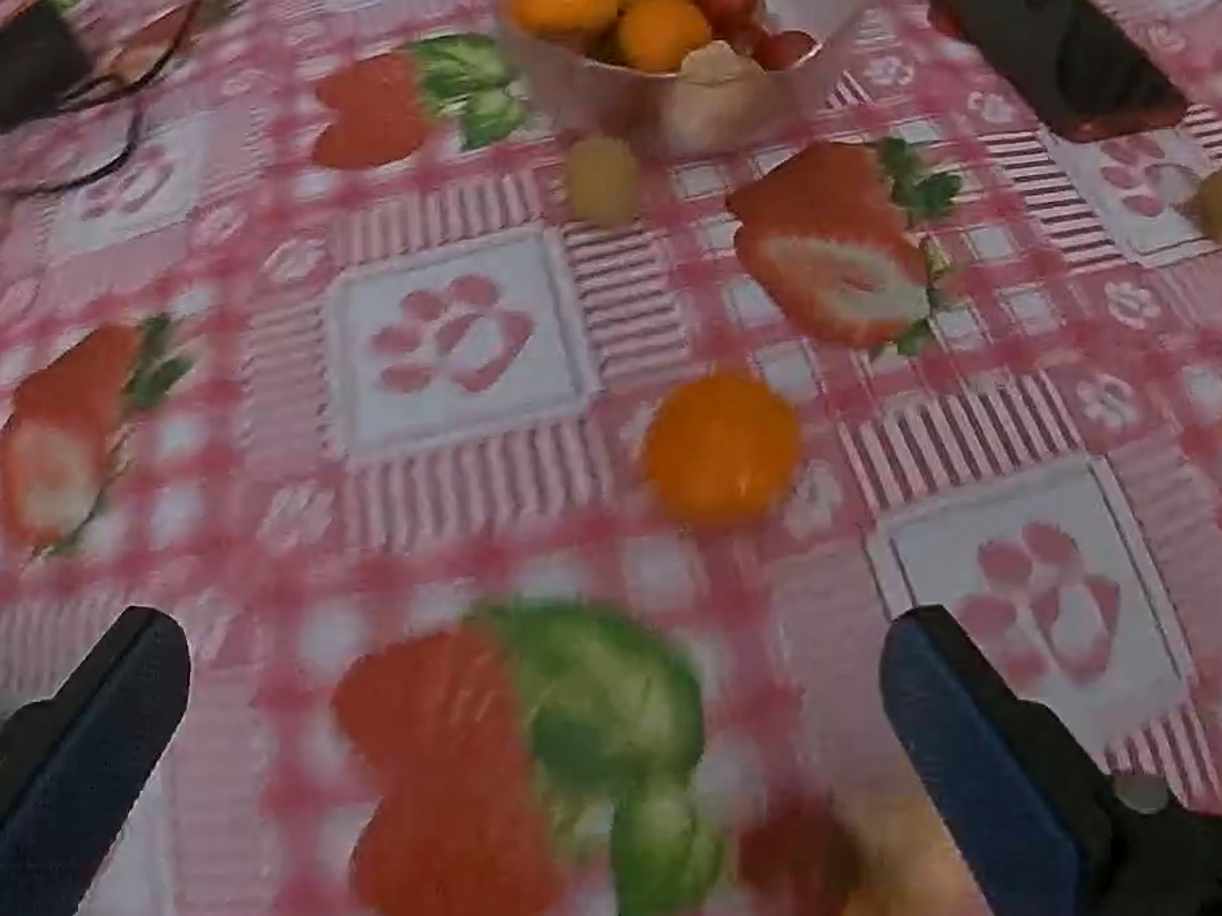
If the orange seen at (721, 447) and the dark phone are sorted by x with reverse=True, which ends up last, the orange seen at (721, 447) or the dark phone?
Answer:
the orange
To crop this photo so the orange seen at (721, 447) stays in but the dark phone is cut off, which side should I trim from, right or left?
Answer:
right
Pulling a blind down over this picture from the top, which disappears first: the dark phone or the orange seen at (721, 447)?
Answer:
the dark phone
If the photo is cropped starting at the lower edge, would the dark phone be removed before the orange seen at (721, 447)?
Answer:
no
